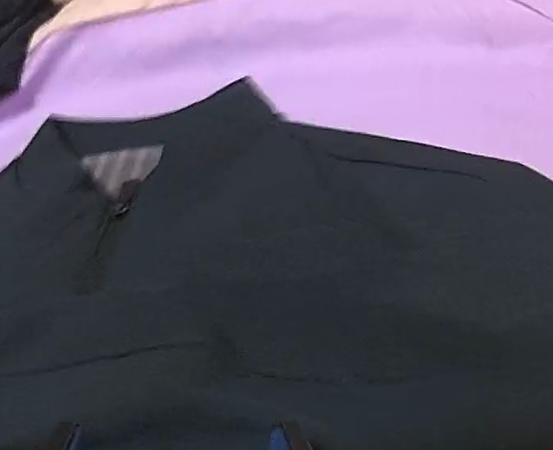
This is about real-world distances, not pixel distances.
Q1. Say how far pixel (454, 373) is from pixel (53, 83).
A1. 41.6 cm.

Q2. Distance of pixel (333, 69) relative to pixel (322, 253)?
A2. 21.1 cm.

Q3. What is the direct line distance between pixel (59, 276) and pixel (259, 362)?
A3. 13.1 cm.

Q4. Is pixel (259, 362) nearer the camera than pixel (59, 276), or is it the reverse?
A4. Pixel (259, 362).

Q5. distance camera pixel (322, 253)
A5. 21.4 cm.

